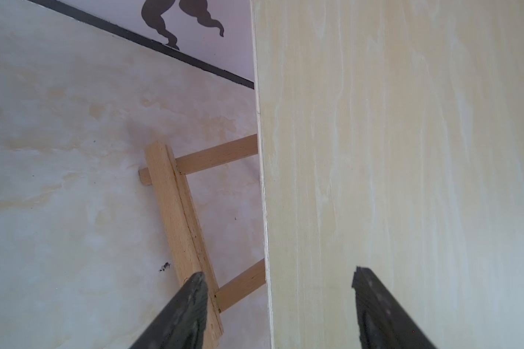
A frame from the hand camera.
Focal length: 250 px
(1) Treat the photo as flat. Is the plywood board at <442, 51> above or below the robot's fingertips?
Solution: above
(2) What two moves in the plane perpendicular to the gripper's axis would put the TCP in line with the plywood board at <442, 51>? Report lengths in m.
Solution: right by 0.114, then up by 0.066
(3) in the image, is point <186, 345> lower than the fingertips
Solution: yes
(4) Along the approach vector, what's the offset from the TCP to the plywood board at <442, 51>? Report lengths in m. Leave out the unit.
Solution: 0.120
